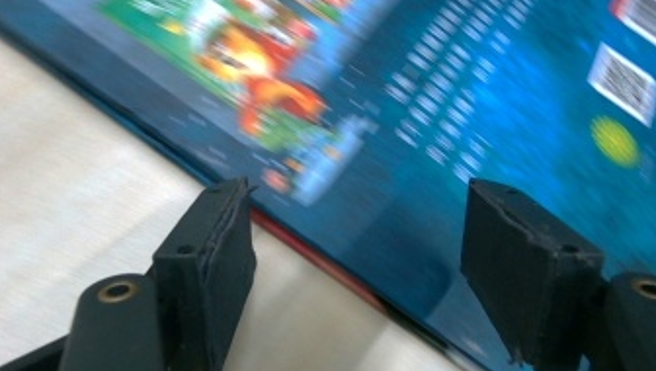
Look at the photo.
i need the depth for the spot at (x=328, y=32)
Give it in cm.
=> 12.7cm
i need the depth for the spot at (x=340, y=319)
Give it in cm.
=> 11.1cm
i need the depth for the spot at (x=243, y=202)
Give it in cm.
=> 8.4cm
i need the depth for the spot at (x=485, y=258)
Give it in cm.
=> 8.6cm
i need the depth for the spot at (x=477, y=245)
Give it in cm.
=> 9.0cm
i need the depth for the spot at (x=315, y=278)
Give it in cm.
=> 10.9cm
